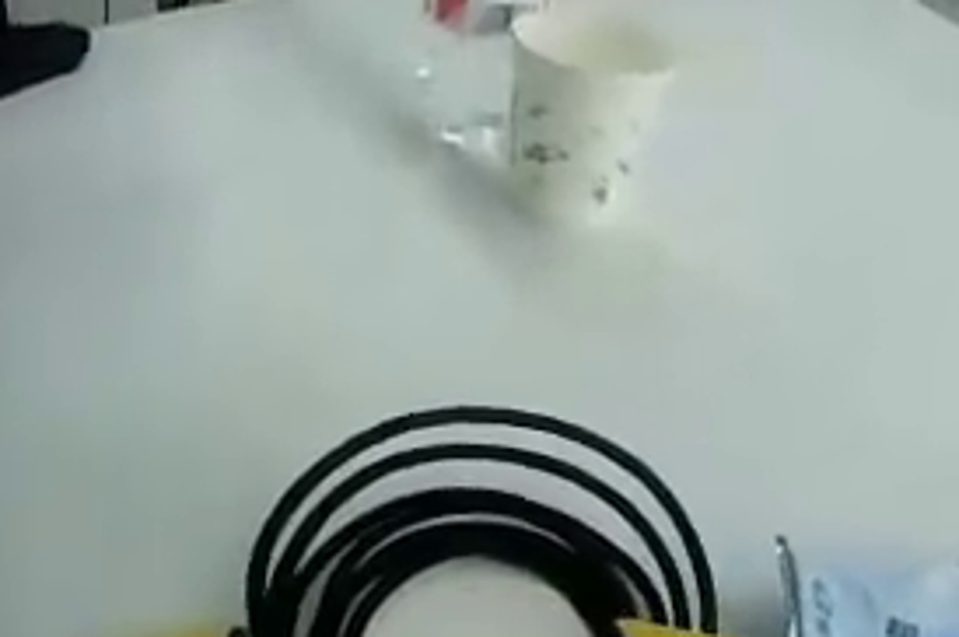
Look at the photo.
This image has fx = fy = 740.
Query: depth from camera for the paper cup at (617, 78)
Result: 0.271m.
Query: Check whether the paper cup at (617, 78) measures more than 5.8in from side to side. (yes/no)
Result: No.
